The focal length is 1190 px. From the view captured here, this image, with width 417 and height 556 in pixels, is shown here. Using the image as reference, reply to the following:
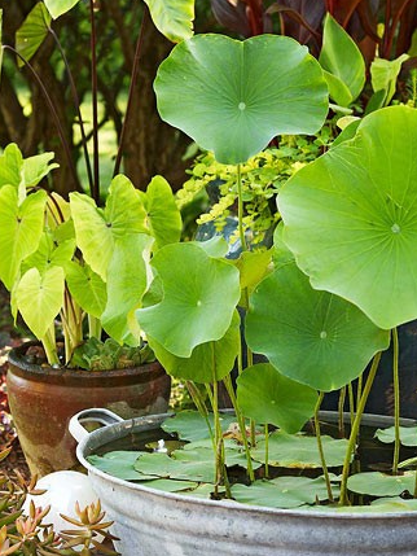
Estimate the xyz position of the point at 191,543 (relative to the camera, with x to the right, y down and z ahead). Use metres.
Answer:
(-0.03, 0.39, 1.79)

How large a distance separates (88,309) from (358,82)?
0.71 m

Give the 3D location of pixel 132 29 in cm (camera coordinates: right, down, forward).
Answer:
(-30, -97, 461)

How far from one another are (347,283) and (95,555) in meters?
0.84

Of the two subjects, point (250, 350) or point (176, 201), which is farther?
point (176, 201)

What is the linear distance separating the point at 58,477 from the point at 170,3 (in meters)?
0.92

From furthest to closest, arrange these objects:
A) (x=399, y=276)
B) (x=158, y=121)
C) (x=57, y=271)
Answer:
(x=158, y=121) > (x=57, y=271) > (x=399, y=276)

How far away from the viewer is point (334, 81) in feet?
7.12

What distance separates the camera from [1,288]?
14.2ft

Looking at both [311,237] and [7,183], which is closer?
[311,237]

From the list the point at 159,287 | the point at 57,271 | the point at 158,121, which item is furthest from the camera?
the point at 158,121

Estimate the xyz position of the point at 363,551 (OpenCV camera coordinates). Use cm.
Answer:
(22, 39, 170)

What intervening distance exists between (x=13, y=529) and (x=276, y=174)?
0.86 m

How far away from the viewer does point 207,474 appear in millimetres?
1968

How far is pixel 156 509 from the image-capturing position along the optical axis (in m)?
1.80

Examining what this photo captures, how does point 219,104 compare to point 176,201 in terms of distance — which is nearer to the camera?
point 219,104

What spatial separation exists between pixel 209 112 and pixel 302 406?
487mm

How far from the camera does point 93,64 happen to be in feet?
8.64

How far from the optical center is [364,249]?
1.67 m

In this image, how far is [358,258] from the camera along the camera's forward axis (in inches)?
65.4

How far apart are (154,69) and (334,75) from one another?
2.08 metres

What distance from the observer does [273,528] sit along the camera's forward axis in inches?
66.8

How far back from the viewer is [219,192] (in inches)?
110
